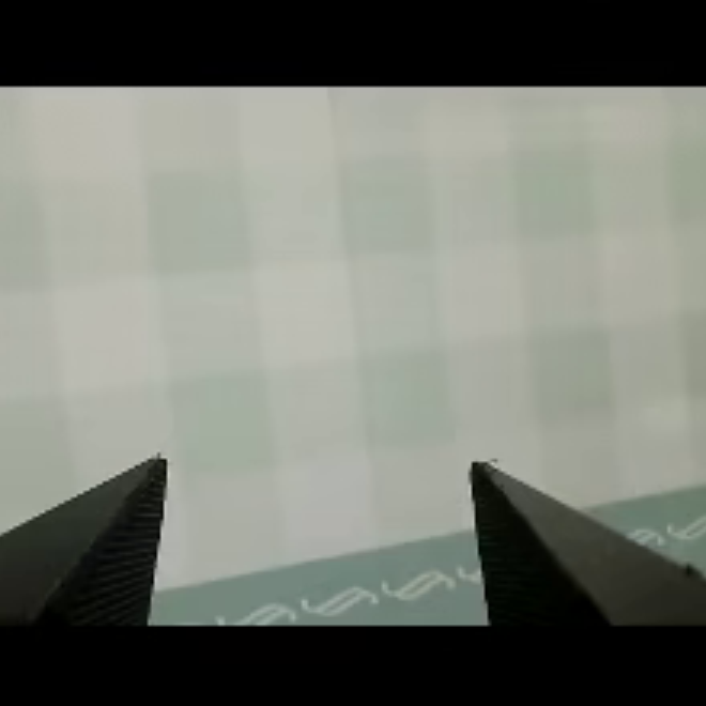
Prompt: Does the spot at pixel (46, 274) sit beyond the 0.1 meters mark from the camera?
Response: Yep.

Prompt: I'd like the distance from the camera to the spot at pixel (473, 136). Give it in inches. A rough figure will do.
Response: 13

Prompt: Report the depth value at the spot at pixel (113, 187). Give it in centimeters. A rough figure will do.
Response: 30

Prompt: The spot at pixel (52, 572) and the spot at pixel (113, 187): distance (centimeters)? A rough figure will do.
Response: 24

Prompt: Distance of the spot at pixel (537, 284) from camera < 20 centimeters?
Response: Nope.

